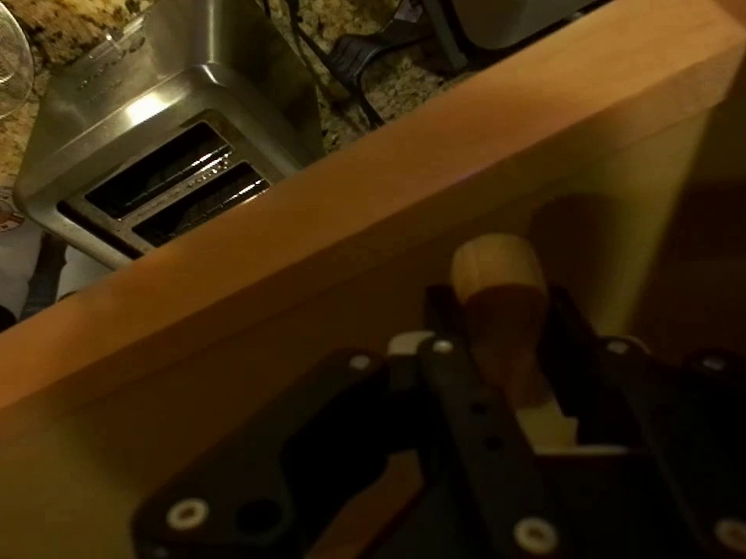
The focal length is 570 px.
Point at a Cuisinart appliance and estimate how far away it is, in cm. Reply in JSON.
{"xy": [177, 123], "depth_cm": 48.7}
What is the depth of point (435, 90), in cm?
65.9
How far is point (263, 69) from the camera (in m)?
0.537
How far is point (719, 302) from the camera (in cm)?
22.8
